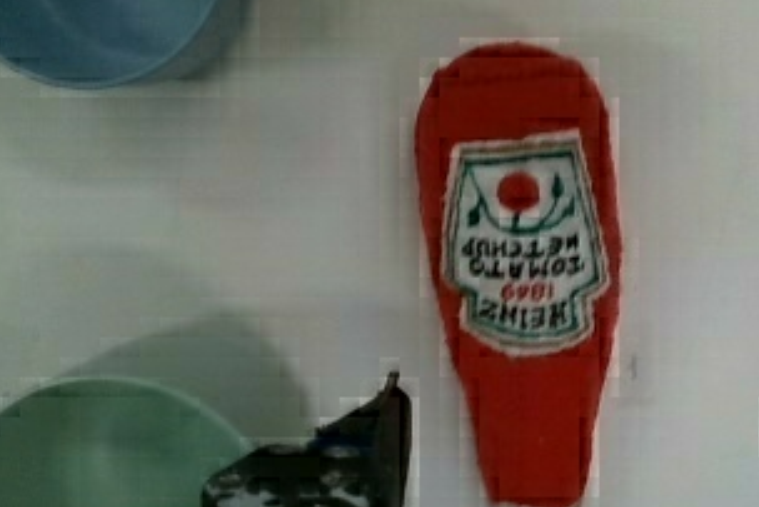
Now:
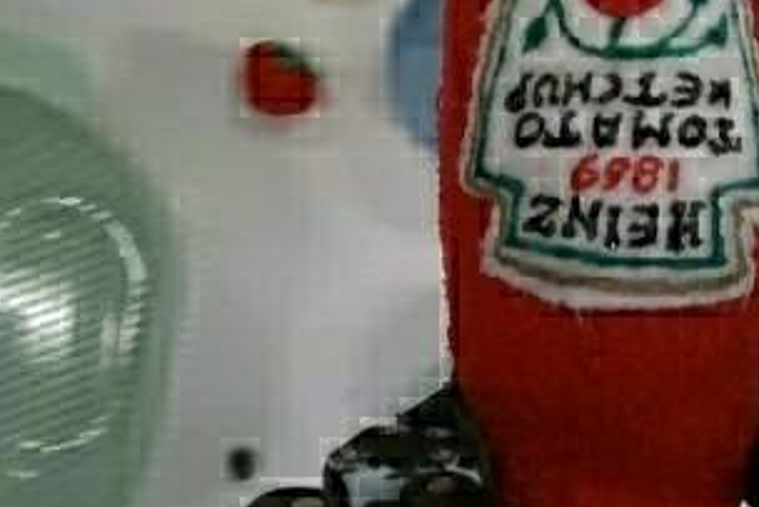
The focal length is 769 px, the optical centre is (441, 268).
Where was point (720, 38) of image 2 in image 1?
moved
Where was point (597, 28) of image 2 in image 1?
moved
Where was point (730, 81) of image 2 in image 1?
moved
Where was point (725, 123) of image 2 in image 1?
moved
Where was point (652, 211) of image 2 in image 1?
moved
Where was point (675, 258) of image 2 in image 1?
moved
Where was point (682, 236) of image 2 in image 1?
moved
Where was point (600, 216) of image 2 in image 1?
moved
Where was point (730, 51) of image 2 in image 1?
moved
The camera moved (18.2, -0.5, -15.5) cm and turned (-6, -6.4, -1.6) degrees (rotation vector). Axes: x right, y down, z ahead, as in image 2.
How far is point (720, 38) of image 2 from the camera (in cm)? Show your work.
Match in image 1: it moved, so can't triangulate
Depth ≈ 13.0 cm
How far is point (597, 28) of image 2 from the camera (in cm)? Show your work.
Match in image 1: it moved, so can't triangulate
Depth ≈ 13.0 cm
